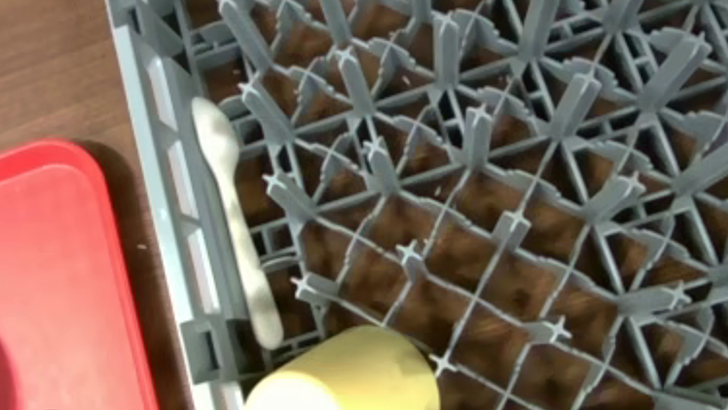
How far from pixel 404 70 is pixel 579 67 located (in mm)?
103

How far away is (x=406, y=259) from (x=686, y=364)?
0.169 m

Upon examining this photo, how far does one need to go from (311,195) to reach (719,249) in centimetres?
23.5

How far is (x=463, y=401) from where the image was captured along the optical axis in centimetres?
35.7

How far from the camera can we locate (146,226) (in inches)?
16.29

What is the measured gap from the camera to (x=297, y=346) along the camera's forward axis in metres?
0.370

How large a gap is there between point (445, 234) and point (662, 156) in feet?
0.429

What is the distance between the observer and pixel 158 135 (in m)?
0.322

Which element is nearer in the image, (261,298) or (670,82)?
(670,82)

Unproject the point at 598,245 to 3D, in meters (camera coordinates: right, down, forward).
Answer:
(0.132, 0.023, 0.357)

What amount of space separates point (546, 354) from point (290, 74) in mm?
228

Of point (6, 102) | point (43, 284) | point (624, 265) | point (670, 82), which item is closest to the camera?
point (670, 82)

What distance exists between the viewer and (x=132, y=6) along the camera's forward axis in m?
0.346

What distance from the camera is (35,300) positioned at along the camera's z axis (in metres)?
0.411

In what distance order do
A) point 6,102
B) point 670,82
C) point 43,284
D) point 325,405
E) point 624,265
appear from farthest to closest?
point 6,102 > point 43,284 > point 624,265 > point 670,82 > point 325,405

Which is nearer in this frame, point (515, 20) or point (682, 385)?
point (682, 385)

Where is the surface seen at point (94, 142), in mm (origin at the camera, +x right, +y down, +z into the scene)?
(-187, -43, 432)

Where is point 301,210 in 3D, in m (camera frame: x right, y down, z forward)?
(-0.036, 0.004, 0.367)

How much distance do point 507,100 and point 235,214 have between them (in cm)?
17.2

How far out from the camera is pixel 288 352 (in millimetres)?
366

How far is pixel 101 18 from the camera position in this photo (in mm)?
452

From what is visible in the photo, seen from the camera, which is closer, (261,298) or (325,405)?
(325,405)

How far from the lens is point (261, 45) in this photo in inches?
14.90
